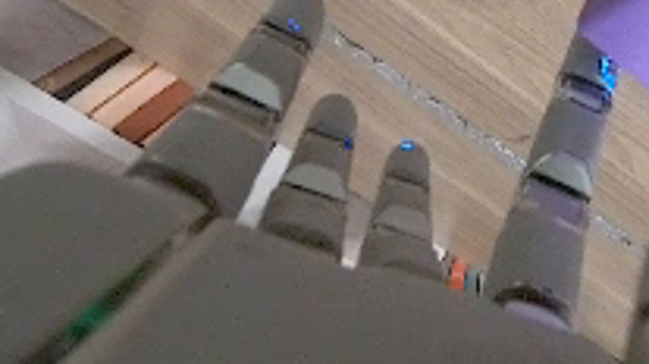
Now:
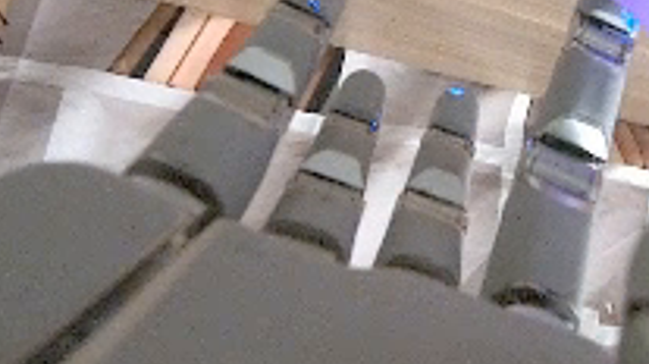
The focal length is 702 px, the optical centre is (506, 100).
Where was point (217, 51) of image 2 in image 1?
[156, 97]
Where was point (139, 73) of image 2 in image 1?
[63, 95]
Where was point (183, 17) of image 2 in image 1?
[128, 58]
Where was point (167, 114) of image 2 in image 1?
[75, 144]
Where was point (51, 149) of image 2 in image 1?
out of view
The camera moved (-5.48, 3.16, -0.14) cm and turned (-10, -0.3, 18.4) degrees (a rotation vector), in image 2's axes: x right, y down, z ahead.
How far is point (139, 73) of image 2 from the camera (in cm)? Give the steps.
Match in image 1: (63, 95)
Lens distortion: small
Corrected for the turn = (63, 95) rotated by (10, 0.3, -18.4) degrees = (70, 114)
Parallax in x = 70 - 139 = -69 px
Pixels from centre = 70 - 506 = -436 px
Depth = (focal length * move right - pixels from centre * move ahead) / parallax = (702 * (-5.48) - (-436) * (-0.14)) / (-69) = (-3846.96 - 61.04) / (-69) = -3908 / (-69) = 56.6 cm
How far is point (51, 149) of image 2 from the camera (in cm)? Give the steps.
Match in image 1: out of view, so can't triangulate
Depth by eye: about 53.5 cm
